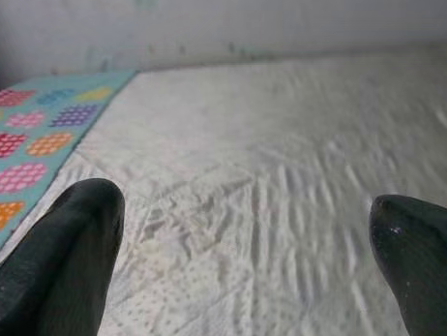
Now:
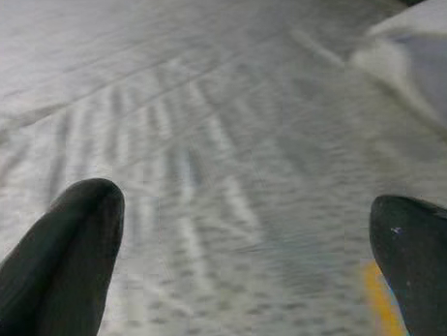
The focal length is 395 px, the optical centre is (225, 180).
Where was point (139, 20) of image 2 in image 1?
[297, 102]
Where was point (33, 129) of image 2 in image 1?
[232, 199]
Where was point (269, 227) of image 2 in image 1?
hidden
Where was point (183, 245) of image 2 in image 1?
[352, 301]
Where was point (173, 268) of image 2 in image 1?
[347, 318]
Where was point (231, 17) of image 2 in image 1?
[377, 100]
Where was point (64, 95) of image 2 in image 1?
[249, 171]
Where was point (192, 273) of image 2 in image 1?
[360, 323]
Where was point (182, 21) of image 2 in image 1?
[333, 104]
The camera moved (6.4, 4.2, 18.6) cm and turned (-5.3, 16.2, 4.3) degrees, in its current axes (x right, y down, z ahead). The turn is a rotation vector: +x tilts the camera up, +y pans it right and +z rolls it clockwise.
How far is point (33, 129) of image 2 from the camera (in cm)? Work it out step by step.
Match in image 1: (232, 199)
Lens distortion: small
With the camera's turn undone = (232, 199) rotated by (5.3, -16.2, -4.3) degrees = (118, 166)
Shift in x = 118 - 33 = 85 px
Pixels from centre = 118 - 225 = -107 px
Depth = (focal length × move right - pixels from centre × move ahead) / shift = (395 × 6.4 - (-107) × 18.6) / 85 = (2528 - (-1990.2)) / 85 = 4518.2 / 85 = 53.2 cm
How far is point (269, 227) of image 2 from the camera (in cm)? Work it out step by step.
Match in image 1: hidden, so can't triangulate
Estimated depth ≈ 38.7 cm
